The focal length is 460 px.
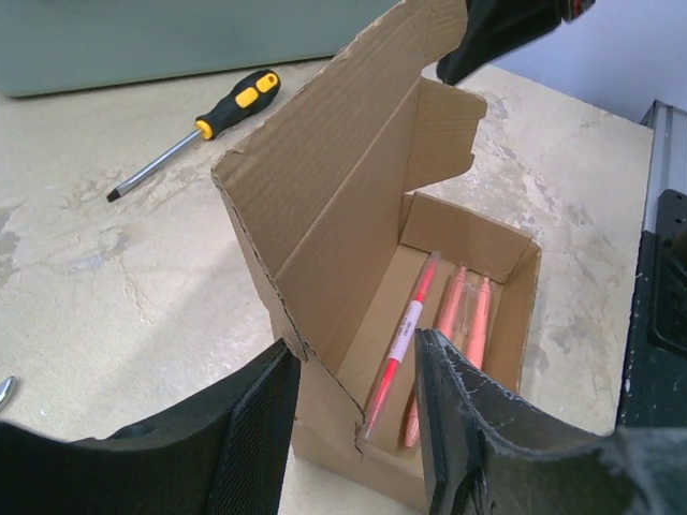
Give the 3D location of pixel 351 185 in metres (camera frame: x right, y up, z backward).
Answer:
(0.004, 0.031, -0.198)

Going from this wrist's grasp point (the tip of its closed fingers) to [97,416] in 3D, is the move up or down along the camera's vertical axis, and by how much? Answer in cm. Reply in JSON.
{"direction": "down", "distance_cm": 6.0}

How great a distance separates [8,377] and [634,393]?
38.0 cm

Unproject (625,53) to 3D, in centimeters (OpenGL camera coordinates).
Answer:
(35.2, 25.6, -54.2)

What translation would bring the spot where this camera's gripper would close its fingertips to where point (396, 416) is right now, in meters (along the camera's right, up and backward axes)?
(0.025, -0.070, -0.124)

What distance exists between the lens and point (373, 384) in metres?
0.285

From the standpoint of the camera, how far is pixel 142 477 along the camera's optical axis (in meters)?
0.056

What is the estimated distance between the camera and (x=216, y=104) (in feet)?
1.388

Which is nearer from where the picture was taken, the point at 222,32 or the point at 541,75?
the point at 222,32

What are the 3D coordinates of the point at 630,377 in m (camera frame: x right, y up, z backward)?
(0.200, -0.084, -0.301)

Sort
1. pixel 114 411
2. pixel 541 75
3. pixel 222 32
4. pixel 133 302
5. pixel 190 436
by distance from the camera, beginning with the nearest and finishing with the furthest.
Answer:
1. pixel 190 436
2. pixel 114 411
3. pixel 133 302
4. pixel 222 32
5. pixel 541 75

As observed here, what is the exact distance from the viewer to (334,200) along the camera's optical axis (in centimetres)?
18.2

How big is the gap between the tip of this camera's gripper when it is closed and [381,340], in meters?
0.161

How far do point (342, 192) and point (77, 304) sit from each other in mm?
208

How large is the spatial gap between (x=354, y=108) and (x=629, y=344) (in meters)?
0.278

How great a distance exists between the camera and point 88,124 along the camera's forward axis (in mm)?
415

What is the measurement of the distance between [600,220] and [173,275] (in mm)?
366

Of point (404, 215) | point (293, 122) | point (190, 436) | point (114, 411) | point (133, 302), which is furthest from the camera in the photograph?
point (404, 215)

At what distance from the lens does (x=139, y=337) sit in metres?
0.292

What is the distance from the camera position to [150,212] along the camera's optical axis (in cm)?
35.8

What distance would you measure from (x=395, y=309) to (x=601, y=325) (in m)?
0.159

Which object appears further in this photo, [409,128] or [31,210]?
[31,210]

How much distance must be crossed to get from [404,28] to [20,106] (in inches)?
14.54

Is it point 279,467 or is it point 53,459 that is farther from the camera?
point 279,467

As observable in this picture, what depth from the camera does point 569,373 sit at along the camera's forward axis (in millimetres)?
302

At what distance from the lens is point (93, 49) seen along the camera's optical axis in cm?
41.1

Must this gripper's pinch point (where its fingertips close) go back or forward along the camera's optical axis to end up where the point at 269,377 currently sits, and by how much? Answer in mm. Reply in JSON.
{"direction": "back", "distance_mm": 39}
